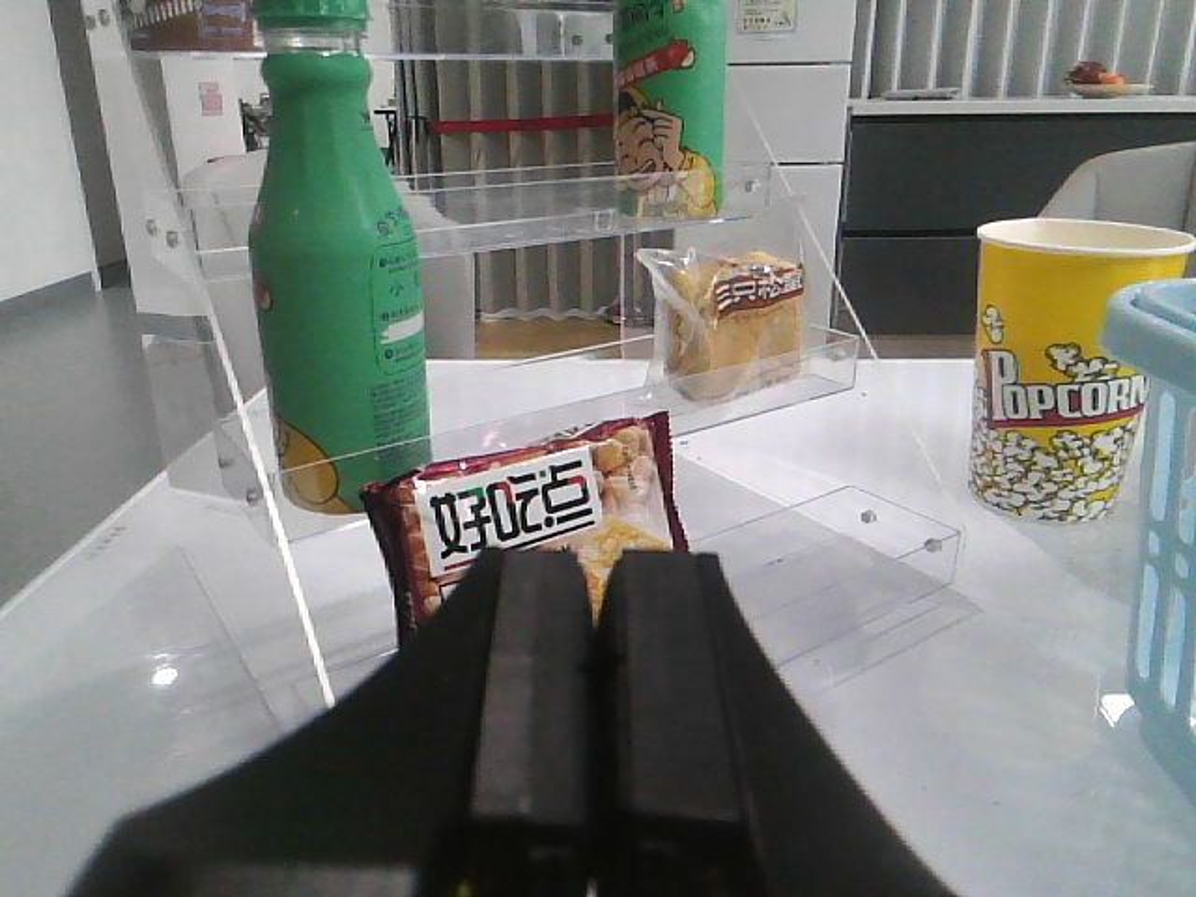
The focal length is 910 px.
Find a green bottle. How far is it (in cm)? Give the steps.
Position in the image: (337, 281)
Opposite edges: (249, 262), (416, 242)
Apparent size = √((416 - 249)² + (262 - 242)²) = 168 px
Physical size ≈ 6.5 cm
Distance from the camera = focal length × physical size / apparent size = 910 × 6.5 / 168 = 35.2 cm
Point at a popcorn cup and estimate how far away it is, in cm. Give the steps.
Position in the image: (1056, 365)
Opposite edges: (1067, 522), (1087, 220)
Apparent size = √((1087 - 1067)² + (522 - 220)²) = 303 px
Physical size ≈ 19.7 cm
Distance from the camera = focal length × physical size / apparent size = 910 × 19.7 / 303 = 59.2 cm
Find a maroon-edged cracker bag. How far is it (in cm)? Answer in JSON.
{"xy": [533, 514], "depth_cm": 37.2}
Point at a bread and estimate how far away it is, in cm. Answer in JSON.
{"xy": [733, 322], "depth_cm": 48.1}
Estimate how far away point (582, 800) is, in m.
0.073
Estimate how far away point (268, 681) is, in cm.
44.3
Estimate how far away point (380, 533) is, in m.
0.351
